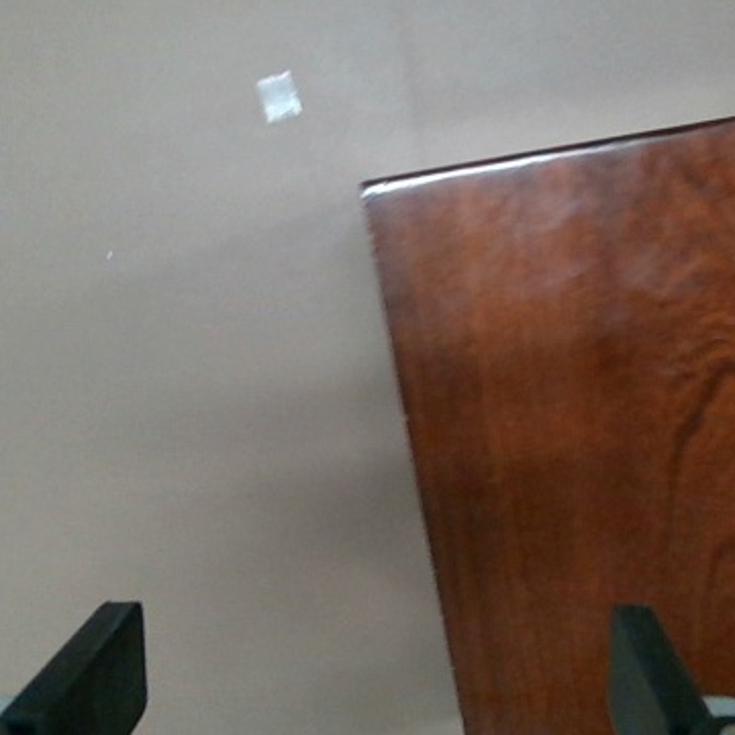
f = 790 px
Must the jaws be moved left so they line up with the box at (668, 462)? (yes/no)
No
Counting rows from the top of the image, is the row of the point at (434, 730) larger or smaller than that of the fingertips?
Larger
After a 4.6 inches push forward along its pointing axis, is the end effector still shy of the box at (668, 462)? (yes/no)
Yes
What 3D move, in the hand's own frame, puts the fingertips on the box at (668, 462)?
Right: 5.0 inches; down: 0.9 inches; forward: 8.7 inches
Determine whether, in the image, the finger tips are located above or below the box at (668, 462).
Below
